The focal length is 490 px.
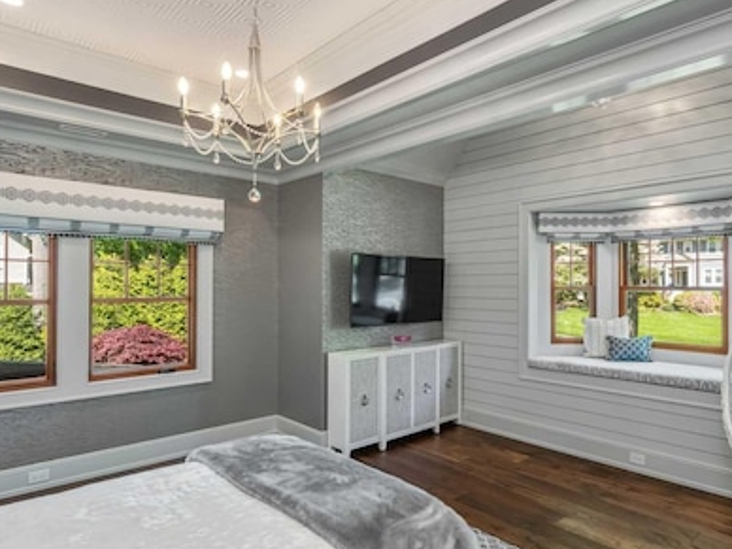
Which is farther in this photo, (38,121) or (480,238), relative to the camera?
(480,238)

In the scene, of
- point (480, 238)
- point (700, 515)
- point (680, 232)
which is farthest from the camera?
point (480, 238)

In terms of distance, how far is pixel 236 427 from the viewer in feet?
15.4

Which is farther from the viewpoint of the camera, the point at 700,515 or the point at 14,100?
the point at 14,100

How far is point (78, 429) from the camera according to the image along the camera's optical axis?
3.96 m

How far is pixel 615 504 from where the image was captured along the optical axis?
308 centimetres

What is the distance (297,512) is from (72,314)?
2846mm

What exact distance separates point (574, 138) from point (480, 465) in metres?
2.88

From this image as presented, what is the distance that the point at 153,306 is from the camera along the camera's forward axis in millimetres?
4405

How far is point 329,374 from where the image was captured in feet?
14.3

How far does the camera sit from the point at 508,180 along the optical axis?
15.3 feet

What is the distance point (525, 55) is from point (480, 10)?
0.42m

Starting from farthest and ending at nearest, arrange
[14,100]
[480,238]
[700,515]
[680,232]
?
[480,238], [680,232], [14,100], [700,515]

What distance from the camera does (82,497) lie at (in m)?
2.20

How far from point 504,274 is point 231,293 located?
2573 mm

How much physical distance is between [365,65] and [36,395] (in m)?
3.27

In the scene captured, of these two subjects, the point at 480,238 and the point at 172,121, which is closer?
the point at 172,121

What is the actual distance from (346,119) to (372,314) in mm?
1783

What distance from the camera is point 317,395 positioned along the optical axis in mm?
4434

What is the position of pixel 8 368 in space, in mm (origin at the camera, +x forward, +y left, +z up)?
(3845, 2495, -678)

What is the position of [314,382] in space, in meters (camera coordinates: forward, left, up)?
(4.49, 0.43, -0.97)

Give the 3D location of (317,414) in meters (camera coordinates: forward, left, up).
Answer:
(4.43, 0.39, -1.24)

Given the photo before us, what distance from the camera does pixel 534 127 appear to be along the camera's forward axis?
4387 millimetres
